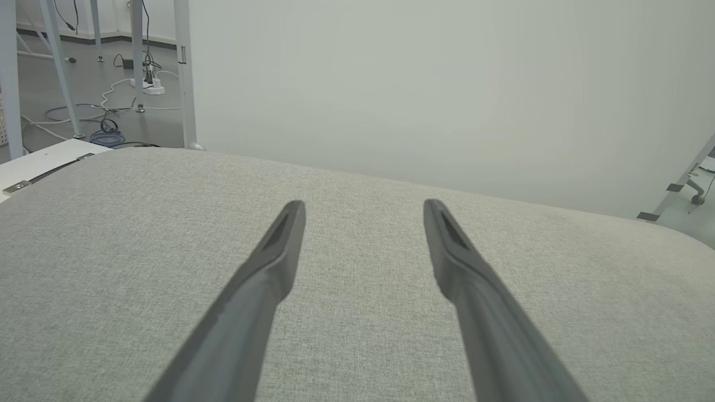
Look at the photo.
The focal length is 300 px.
The spot at pixel x=589, y=42 has a depth from the camera of 55.8 cm.
Judging by eye, the spot at pixel x=61, y=158 is 67.0 cm from the camera.
Judging by eye, the spot at pixel x=42, y=117 is 117.1 cm from the camera.
The distance from the camera to the spot at pixel x=31, y=287 is 21.2 cm.
